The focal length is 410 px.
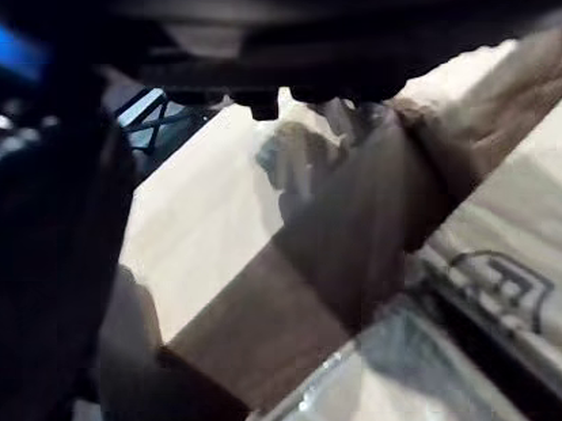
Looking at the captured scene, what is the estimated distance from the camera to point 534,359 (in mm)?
89

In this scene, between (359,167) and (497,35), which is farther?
(359,167)

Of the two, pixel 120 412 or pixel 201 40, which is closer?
pixel 201 40

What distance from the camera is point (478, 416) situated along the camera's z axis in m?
0.092

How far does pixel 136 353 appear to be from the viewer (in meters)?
0.101

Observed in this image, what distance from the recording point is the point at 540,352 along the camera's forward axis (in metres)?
0.088

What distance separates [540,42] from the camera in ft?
0.400

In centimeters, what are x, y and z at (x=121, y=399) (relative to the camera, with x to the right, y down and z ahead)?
(-3.3, 3.9, 8.5)

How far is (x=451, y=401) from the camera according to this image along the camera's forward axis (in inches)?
3.78

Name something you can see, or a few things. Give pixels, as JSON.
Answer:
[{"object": "taped cardboard box", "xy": [340, 242]}]

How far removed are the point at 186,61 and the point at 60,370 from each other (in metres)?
0.047

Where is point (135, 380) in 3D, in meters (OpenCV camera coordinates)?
(-0.033, 0.039, 0.093)

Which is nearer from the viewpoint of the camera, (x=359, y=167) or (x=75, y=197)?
(x=75, y=197)

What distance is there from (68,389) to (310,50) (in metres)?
0.061

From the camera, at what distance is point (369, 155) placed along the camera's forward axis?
12.5cm

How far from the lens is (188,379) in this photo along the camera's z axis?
0.113m

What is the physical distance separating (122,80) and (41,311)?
0.034 metres

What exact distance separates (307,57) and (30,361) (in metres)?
0.056
